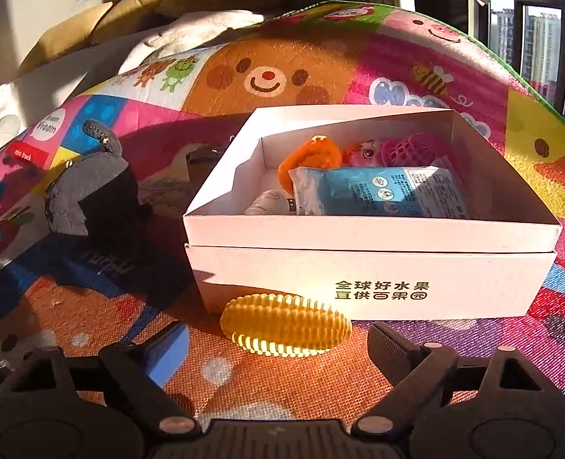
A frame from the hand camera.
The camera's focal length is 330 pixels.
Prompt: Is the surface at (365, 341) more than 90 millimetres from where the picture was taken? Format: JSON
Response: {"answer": true}

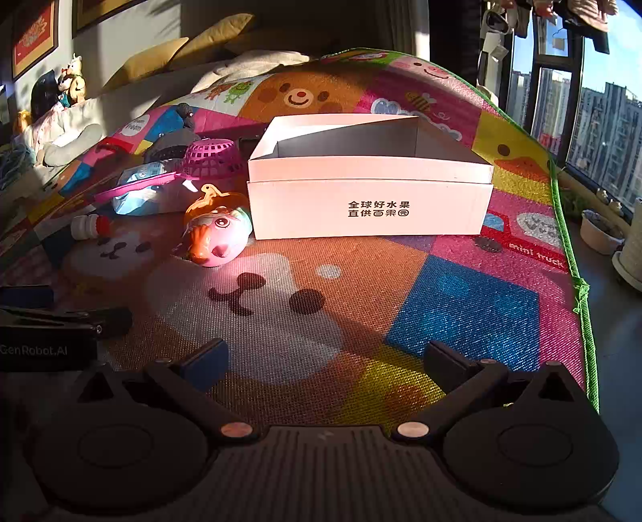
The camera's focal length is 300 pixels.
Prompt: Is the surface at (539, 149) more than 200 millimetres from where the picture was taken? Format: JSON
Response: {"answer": true}

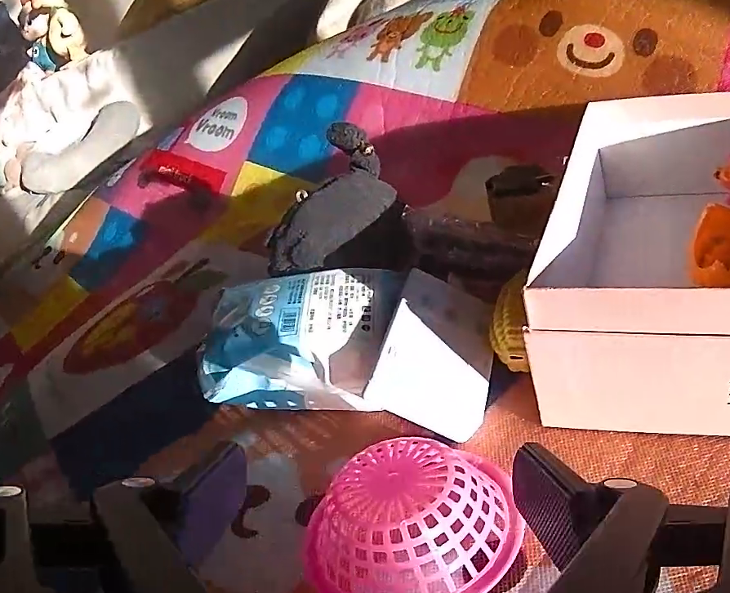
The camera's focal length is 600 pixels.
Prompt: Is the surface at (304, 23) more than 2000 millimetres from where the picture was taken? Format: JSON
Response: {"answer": false}

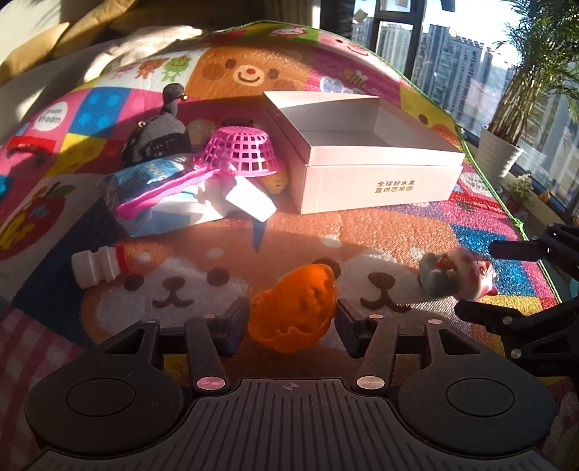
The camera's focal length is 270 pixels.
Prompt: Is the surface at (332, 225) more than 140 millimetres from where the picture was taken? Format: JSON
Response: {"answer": true}

